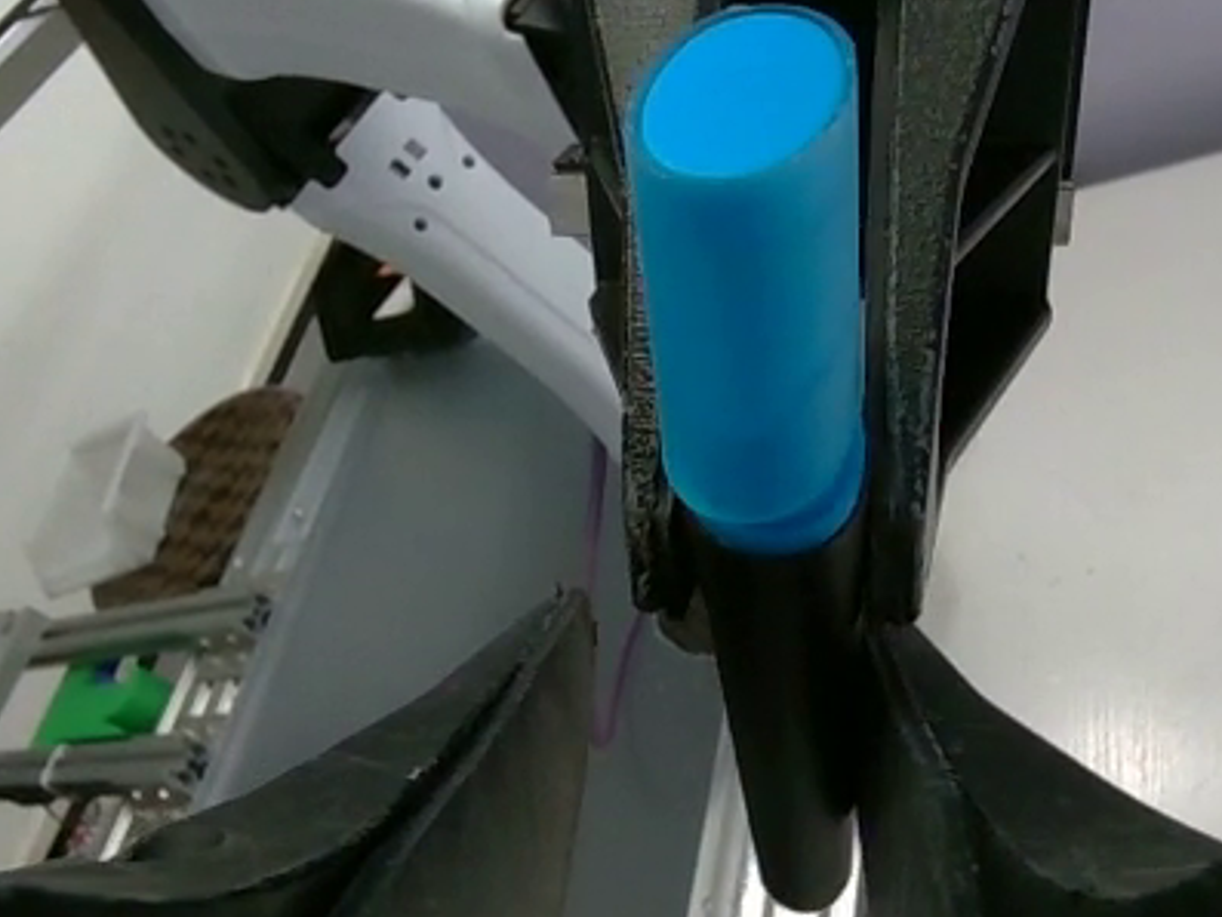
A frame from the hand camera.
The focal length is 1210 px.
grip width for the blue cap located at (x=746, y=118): 15 mm
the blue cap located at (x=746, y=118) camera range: 77 mm
